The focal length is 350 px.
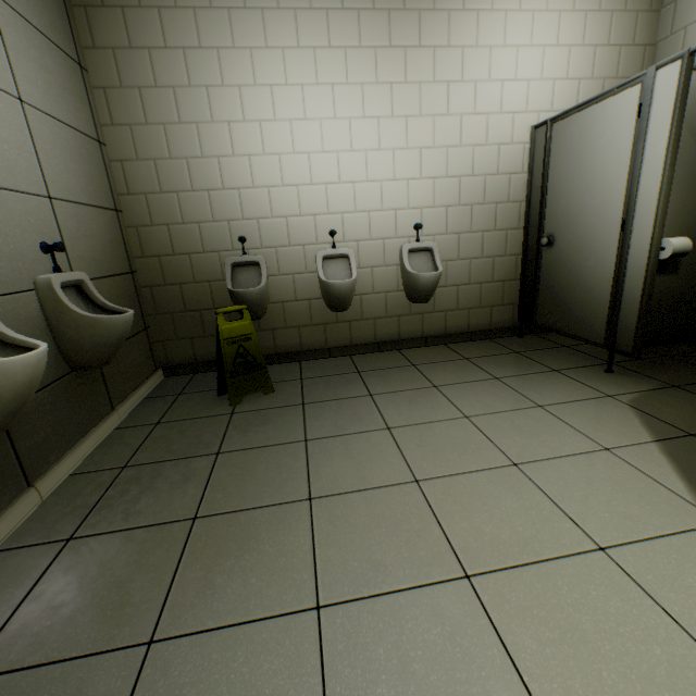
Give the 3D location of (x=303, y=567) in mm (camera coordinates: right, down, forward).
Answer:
(-157, 782, 1242)

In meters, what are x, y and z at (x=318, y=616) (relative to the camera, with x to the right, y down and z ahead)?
(-0.09, 0.83, 1.08)

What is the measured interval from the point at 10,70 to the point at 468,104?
316 cm

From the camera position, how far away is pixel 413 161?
3.12 meters

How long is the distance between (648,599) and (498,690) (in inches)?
22.4

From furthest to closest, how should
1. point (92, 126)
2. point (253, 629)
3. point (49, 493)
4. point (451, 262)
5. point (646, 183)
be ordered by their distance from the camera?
point (451, 262) → point (92, 126) → point (646, 183) → point (49, 493) → point (253, 629)

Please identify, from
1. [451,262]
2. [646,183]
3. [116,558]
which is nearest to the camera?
[116,558]

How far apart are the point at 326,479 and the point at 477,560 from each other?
29.3 inches

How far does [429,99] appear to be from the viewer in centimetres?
300

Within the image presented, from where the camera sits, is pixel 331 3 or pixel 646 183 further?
pixel 331 3

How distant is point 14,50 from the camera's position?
1874 mm

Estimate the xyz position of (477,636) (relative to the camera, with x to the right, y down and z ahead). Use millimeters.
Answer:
(369, 820, 988)

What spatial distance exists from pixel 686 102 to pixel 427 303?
2.16 m

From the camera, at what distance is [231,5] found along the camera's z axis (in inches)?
103

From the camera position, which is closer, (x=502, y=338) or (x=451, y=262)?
(x=451, y=262)

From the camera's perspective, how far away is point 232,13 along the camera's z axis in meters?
2.64

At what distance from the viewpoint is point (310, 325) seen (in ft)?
11.1

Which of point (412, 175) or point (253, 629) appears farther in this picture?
point (412, 175)

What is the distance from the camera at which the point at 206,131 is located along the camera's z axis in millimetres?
2818

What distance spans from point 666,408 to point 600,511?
1.20m

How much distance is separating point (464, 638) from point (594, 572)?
0.51m

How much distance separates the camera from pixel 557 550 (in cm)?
123

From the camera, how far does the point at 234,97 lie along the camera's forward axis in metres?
2.79
